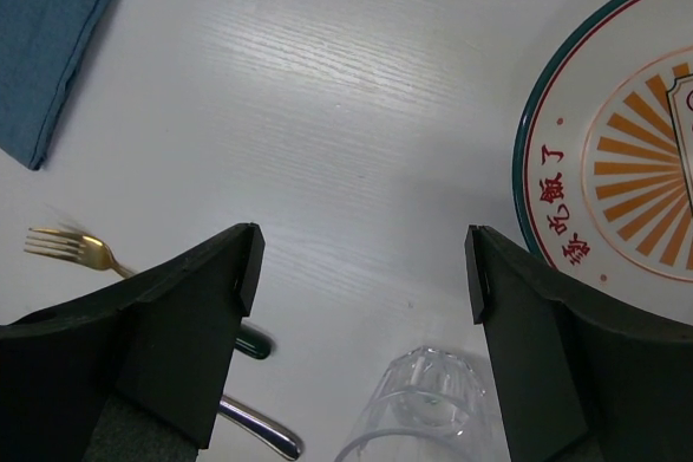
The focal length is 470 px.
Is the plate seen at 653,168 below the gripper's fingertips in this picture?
no
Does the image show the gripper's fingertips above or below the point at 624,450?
above
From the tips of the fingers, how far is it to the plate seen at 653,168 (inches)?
7.0 in
